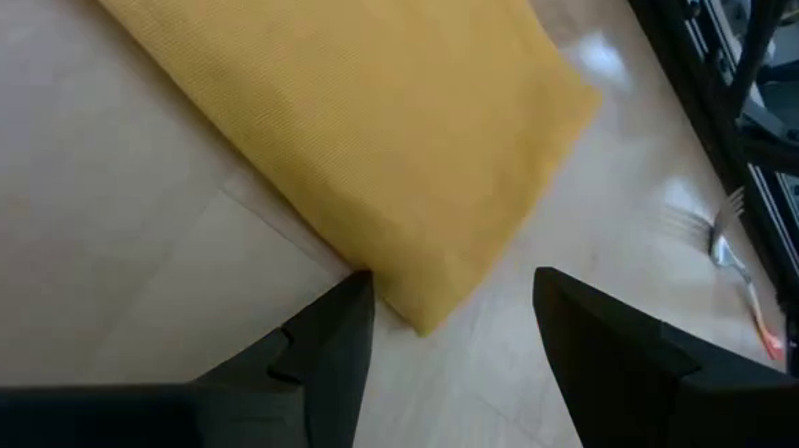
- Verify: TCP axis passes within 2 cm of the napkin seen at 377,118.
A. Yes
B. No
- B. No
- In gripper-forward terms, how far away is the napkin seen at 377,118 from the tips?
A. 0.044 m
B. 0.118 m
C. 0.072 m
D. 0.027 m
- D. 0.027 m
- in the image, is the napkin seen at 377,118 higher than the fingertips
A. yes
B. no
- A. yes
